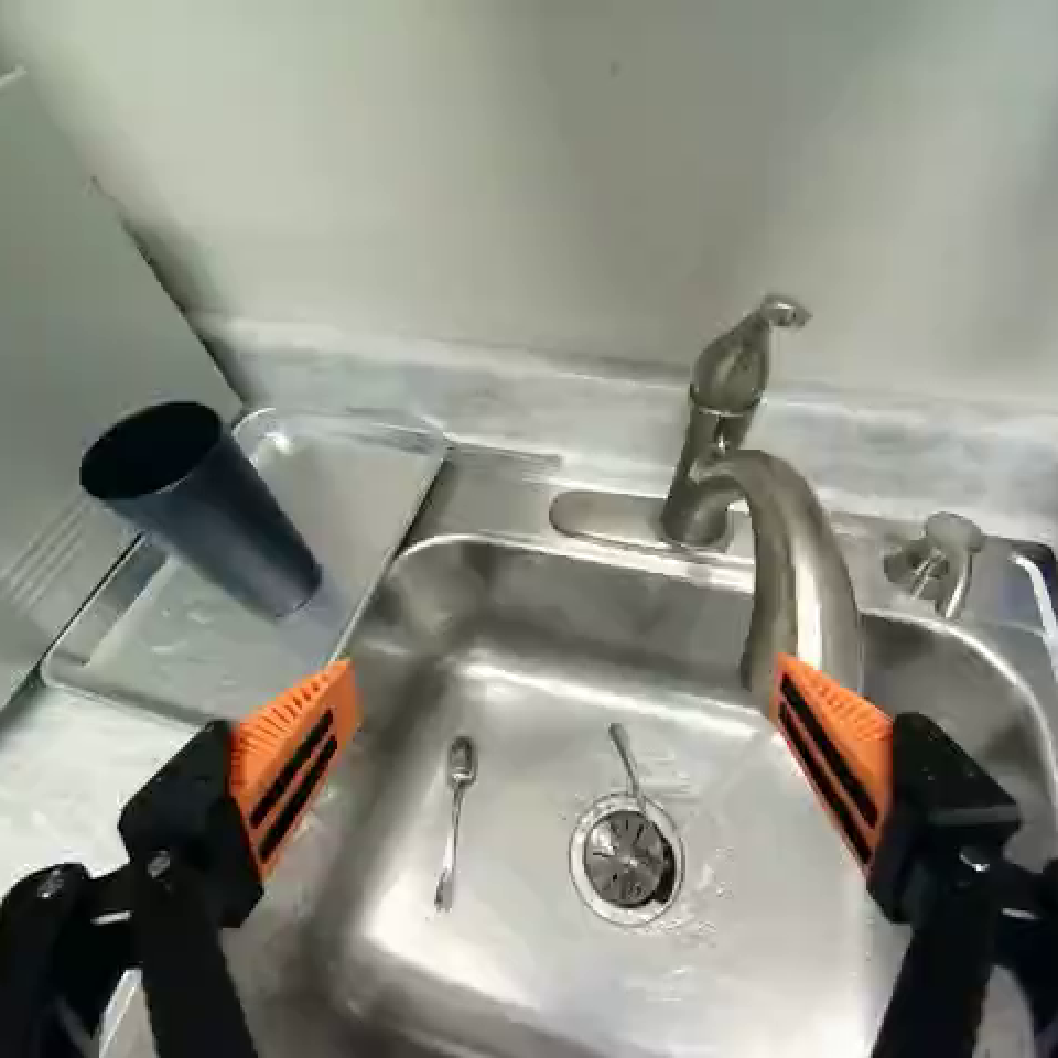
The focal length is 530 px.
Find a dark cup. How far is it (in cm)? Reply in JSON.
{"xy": [166, 494], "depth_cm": 31.2}
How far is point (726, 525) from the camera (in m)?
0.463
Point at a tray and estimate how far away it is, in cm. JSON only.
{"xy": [155, 640], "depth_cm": 44.0}
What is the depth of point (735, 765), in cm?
55.5
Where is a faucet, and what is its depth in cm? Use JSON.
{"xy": [807, 611], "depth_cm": 21.7}
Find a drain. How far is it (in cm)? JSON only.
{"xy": [624, 854], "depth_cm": 52.5}
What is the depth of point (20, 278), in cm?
34.5
